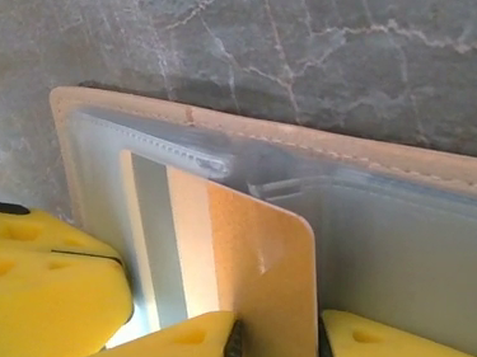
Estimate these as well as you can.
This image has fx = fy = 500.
What lateral offset separates the gold credit card at (263, 258) from the gripper's fingertips? Answer in a sentence.
Answer:
My estimate is 0.003 metres to the left.
wrist view, how much up or down to line the jaws with the gold credit card at (263, 258)? Answer in a sentence.
Answer:
Moving 0.018 metres up aligns it.
From this vantage point, how far off is the gold credit card at (263, 258)? Tell me briefly.
Answer:
About 0.084 metres.
